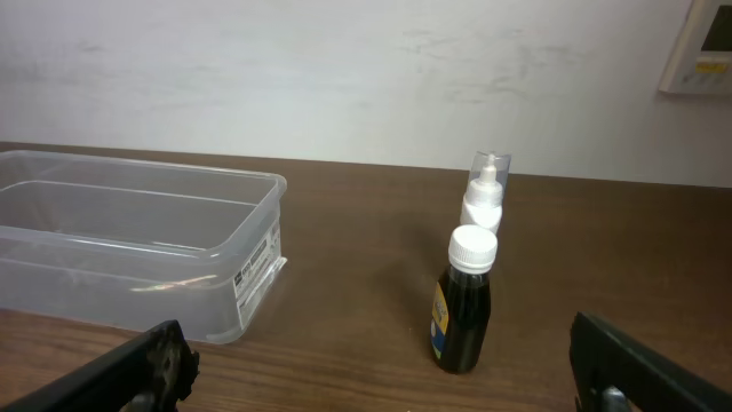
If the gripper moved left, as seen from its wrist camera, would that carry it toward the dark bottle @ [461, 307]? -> no
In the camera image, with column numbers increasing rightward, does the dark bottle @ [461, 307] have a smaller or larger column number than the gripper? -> larger
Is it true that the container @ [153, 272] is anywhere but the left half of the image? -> no
